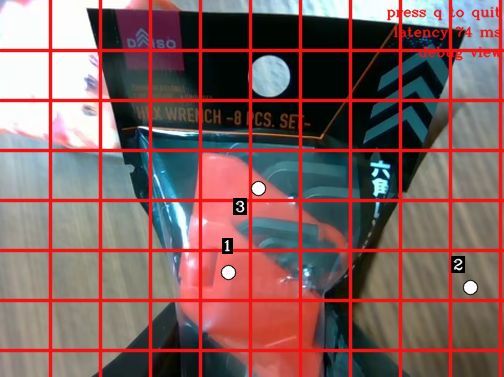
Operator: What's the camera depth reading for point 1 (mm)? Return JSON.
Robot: {"answer_mm": 79}
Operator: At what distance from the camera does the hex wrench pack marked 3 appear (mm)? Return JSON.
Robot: {"answer_mm": 88}
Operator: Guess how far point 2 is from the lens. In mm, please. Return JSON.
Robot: {"answer_mm": 84}
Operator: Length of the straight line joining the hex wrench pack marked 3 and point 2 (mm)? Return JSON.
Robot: {"answer_mm": 58}
